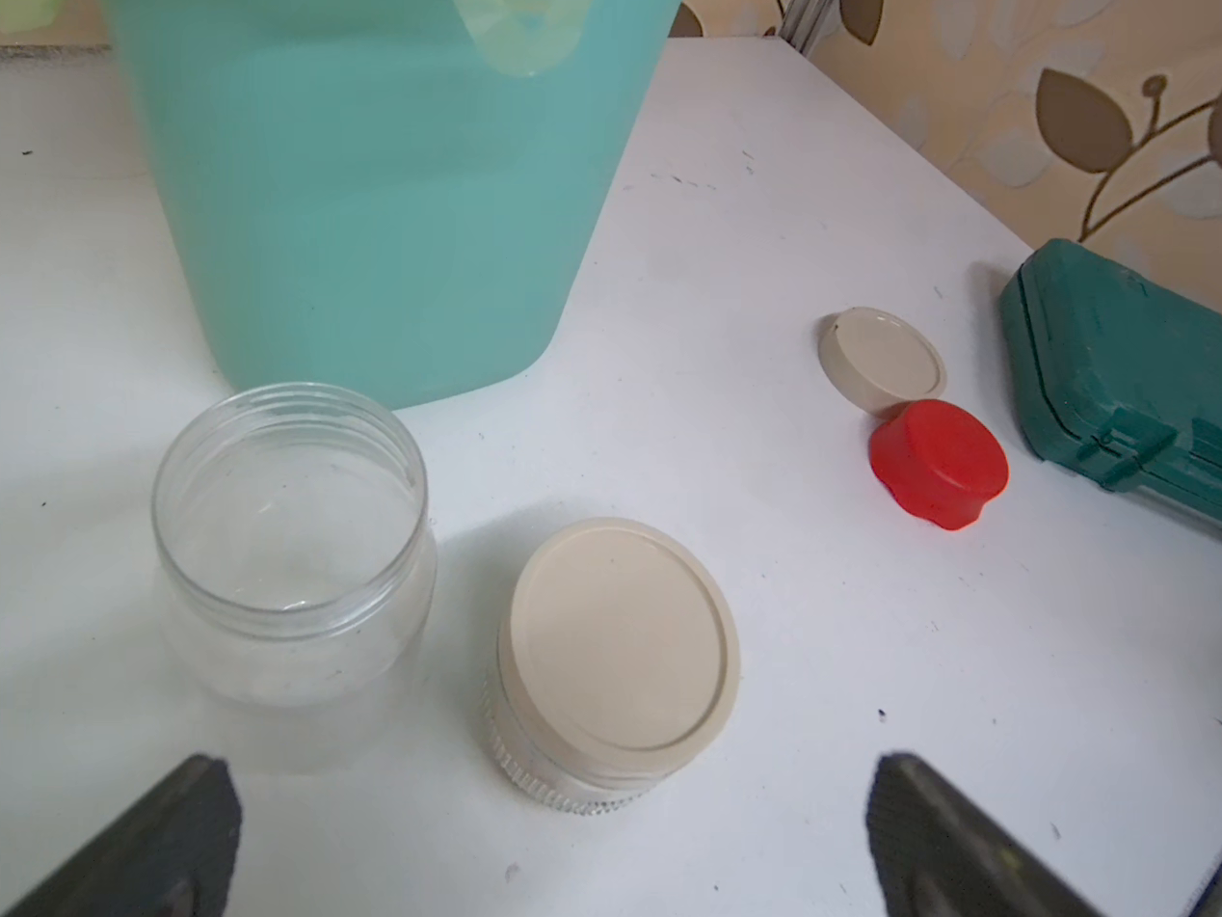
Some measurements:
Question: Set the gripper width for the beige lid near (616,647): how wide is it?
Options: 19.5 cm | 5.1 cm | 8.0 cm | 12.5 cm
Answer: 8.0 cm

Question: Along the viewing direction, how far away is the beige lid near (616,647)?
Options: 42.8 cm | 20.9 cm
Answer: 20.9 cm

